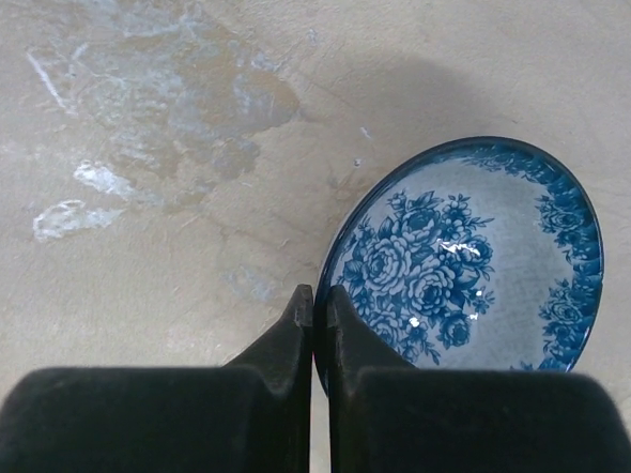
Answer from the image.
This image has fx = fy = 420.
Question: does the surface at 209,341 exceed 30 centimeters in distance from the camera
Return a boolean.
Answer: False

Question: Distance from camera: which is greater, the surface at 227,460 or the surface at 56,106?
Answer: surface at 56,106

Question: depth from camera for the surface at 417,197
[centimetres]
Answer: 15.9

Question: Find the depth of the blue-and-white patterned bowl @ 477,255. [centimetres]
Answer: 17.7

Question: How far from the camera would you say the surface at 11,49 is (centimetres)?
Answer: 15.0

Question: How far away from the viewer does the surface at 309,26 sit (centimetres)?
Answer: 16.9

